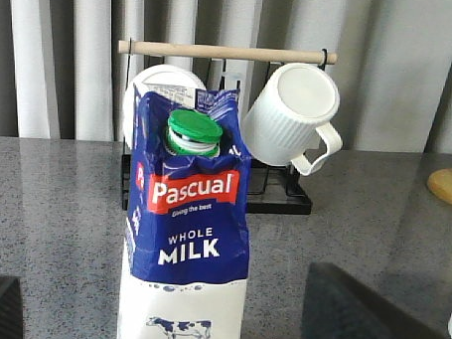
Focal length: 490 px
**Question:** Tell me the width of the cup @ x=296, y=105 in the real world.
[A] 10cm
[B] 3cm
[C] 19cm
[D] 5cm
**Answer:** [A]

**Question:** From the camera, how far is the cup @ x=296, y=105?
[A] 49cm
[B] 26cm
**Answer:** [A]

